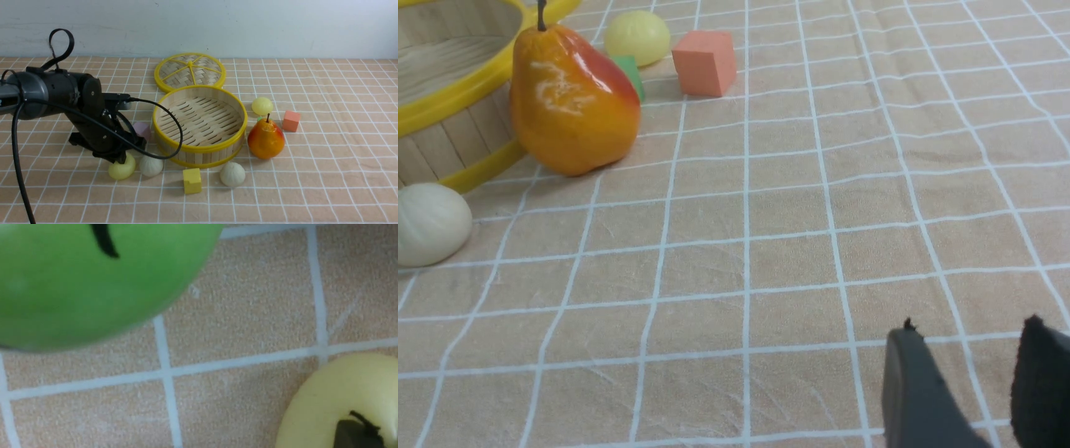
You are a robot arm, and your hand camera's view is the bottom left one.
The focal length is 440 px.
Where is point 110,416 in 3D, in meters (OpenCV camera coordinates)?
(-0.026, 0.024, 0.129)

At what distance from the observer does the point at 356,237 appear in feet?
0.415

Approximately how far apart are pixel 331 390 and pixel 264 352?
0.022m

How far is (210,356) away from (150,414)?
25mm

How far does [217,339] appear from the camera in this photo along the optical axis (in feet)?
0.419

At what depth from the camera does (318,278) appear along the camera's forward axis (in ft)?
0.418

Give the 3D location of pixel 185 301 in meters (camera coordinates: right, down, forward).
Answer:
(-0.004, -0.010, 0.126)

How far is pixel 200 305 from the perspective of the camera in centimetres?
12.6

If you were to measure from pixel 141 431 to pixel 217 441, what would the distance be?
0.023 m

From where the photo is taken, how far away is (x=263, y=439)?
133 mm

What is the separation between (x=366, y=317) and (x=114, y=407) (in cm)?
7.9

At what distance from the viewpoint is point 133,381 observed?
5.04 inches

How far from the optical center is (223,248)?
0.125m

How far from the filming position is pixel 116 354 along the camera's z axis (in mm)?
127

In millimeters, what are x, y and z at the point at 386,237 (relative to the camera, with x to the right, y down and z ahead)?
(54, -28, 127)

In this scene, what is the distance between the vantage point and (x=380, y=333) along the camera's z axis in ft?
0.431

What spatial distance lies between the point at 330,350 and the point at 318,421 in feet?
0.077
